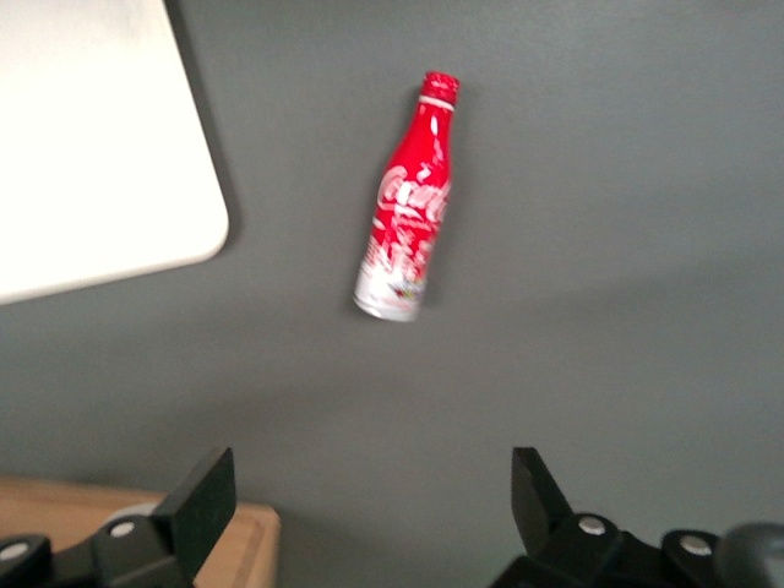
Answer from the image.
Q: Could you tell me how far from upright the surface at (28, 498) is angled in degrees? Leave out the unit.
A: 7
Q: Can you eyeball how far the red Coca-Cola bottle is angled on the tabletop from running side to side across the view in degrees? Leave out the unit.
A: 76
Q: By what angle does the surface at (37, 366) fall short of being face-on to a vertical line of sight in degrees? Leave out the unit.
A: 0
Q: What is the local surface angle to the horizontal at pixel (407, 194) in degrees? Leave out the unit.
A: 10
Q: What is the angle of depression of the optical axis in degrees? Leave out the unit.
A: 74
